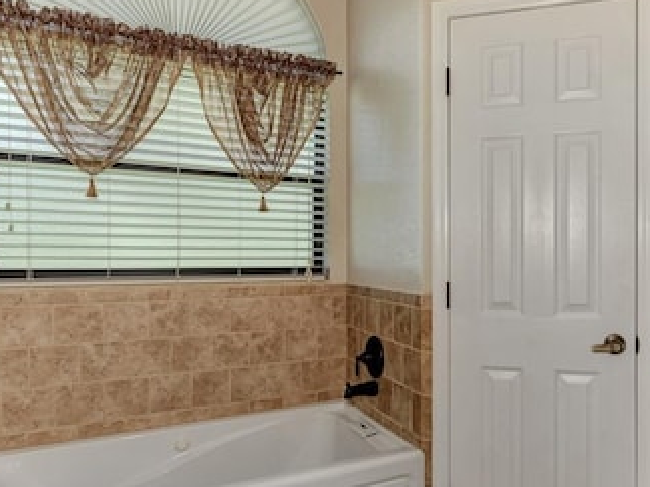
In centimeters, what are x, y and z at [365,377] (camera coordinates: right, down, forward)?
(21, 64, 253)

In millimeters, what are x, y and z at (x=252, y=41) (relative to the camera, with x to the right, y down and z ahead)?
(-316, -967, 2675)

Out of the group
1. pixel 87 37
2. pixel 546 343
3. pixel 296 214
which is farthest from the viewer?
pixel 296 214

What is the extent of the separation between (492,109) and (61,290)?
1.85m

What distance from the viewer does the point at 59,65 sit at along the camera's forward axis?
230 cm

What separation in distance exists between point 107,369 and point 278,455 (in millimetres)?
829

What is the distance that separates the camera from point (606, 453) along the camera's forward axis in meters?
1.67

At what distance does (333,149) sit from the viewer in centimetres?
275

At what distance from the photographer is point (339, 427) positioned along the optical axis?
98.8 inches

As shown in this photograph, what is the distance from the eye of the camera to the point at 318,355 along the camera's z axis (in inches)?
106

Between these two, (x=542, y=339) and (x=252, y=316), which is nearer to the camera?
(x=542, y=339)

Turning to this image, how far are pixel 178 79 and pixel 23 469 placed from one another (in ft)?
5.45

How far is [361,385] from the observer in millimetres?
2416

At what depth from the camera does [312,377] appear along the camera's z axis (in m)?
2.68

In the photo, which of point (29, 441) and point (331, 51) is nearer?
point (29, 441)

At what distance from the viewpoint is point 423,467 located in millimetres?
1977

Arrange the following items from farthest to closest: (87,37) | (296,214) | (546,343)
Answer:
1. (296,214)
2. (87,37)
3. (546,343)

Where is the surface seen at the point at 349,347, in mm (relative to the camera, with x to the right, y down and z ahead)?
(143, 529, 2695)

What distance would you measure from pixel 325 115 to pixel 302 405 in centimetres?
146

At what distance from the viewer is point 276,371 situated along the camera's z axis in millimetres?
2631

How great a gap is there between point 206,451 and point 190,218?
1.04 meters

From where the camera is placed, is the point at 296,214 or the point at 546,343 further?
the point at 296,214

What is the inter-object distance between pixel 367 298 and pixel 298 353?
46cm
